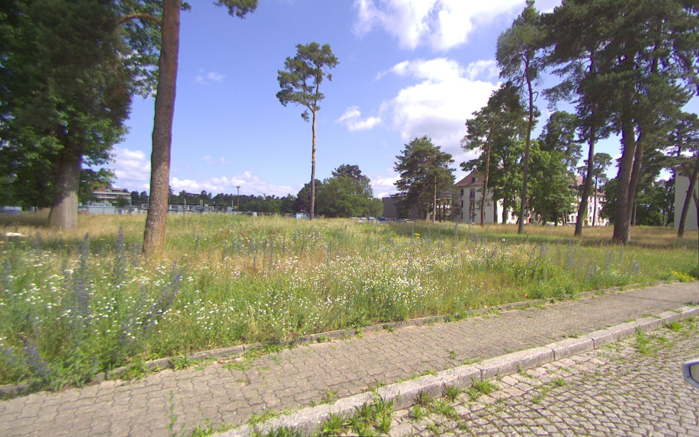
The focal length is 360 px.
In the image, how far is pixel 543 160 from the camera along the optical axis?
2254 inches

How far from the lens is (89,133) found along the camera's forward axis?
749 inches

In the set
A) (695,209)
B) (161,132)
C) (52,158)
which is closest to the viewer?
(161,132)

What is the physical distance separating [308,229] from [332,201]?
198 ft

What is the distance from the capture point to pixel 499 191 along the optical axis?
56087 millimetres

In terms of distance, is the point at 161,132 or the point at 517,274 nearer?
the point at 517,274

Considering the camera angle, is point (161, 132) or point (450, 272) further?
point (161, 132)

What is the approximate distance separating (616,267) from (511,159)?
51288 mm

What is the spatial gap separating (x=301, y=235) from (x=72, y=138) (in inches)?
577

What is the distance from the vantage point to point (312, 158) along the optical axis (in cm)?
4432

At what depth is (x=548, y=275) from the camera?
7.07 metres

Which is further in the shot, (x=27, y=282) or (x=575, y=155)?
(x=575, y=155)

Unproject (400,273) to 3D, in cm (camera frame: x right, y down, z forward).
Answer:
(69, 72, 511)

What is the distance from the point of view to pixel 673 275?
31.1 ft

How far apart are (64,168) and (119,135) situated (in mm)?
3919

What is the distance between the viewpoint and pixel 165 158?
423 inches

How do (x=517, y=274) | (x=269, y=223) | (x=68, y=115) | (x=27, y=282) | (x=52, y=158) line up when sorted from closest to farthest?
(x=27, y=282) < (x=517, y=274) < (x=269, y=223) < (x=68, y=115) < (x=52, y=158)

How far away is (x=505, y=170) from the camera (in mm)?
56137

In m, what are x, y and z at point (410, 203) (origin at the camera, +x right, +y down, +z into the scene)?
(9.85, -2.88, 60.33)

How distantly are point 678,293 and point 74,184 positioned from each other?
2669cm

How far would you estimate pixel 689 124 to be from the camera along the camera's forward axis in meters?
55.0

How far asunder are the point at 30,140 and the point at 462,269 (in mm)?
21858

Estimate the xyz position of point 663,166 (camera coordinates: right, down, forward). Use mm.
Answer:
(57271, -9682, 65851)
